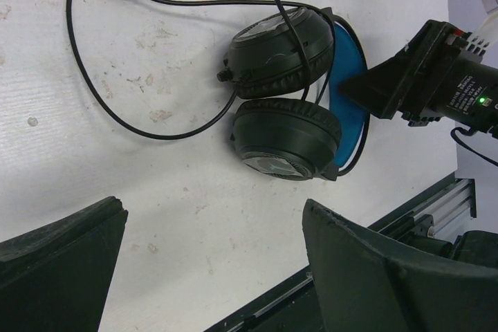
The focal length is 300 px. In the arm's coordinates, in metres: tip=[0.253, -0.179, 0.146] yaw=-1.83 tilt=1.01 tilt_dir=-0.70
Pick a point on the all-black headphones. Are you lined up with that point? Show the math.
All-black headphones: pixel (278, 57)
Spot straight below the gripper: (130, 186)
Gap right in the picture ≈ 0.094 m
Gap up in the picture ≈ 0.108 m
Picture right, in the arm's axes = (cos(yaw), sin(yaw)) = (cos(-1.83), sin(-1.83)) = (-0.256, -0.967)
Picture up, in the arm's axes = (-sin(yaw), cos(yaw)) = (0.967, -0.256)
Move = gap right × picture right + gap up × picture up = 0.094 × (-0.256, -0.967) + 0.108 × (0.967, -0.256) = (0.080, -0.119) m
Target = tip + move = (0.253, -0.179) + (0.080, -0.119) = (0.333, -0.298) m
Distance to move = √(0.080² + (-0.119)²) = 0.143 m
Lined up (within 0.02 m)? 0.143 ≥ 0.02, so no
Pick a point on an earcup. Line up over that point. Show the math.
Earcup: pixel (286, 83)
Spot straight below the gripper: (130, 186)
Gap right in the picture ≈ 0.107 m
Gap up in the picture ≈ 0.089 m
Picture right, in the arm's axes = (cos(yaw), sin(yaw)) = (cos(-1.83), sin(-1.83)) = (-0.256, -0.967)
Picture up, in the arm's axes = (-sin(yaw), cos(yaw)) = (0.967, -0.256)
Move = gap right × picture right + gap up × picture up = 0.107 × (-0.256, -0.967) + 0.089 × (0.967, -0.256) = (0.059, -0.126) m
Target = tip + move = (0.253, -0.179) + (0.059, -0.126) = (0.312, -0.305) m
Distance to move = √(0.059² + (-0.126)²) = 0.139 m
Lined up already (within 0.02 m)? 0.139 ≥ 0.02, so no
